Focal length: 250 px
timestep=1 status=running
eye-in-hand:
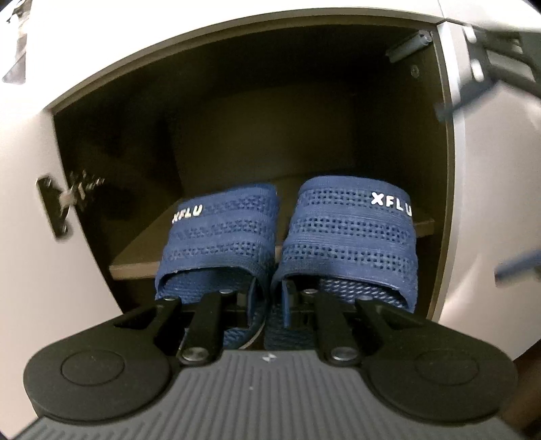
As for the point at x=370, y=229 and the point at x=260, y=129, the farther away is the point at x=260, y=129.
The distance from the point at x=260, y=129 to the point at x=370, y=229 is 40 cm.
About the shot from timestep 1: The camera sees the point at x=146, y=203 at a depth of 37 cm.
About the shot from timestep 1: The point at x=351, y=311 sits 9 cm from the camera.
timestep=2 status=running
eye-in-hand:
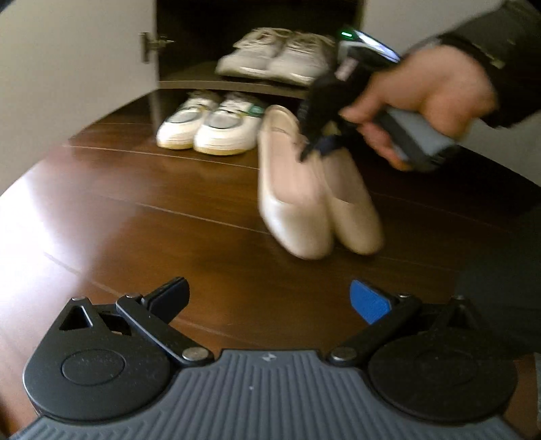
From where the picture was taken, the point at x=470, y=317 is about 7 cm away.
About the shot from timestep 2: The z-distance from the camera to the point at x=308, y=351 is 6 cm.
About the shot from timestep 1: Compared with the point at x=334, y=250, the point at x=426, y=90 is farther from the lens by 5 cm.
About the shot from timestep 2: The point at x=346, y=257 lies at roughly 28 cm from the camera.
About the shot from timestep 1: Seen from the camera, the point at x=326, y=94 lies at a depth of 46 cm.
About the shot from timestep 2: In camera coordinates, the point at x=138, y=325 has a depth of 7 cm.
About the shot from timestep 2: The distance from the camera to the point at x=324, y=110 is 22 cm.
